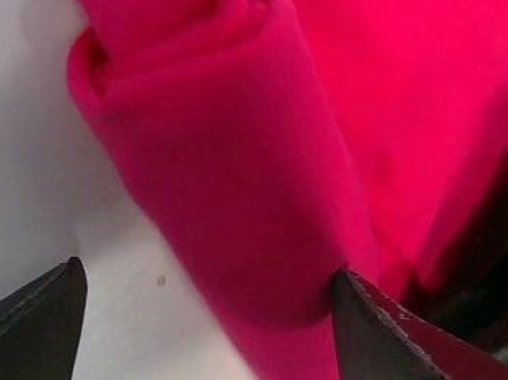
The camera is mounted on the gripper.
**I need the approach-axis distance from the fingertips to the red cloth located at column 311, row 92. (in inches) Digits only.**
1.1

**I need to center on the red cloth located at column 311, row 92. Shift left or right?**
right

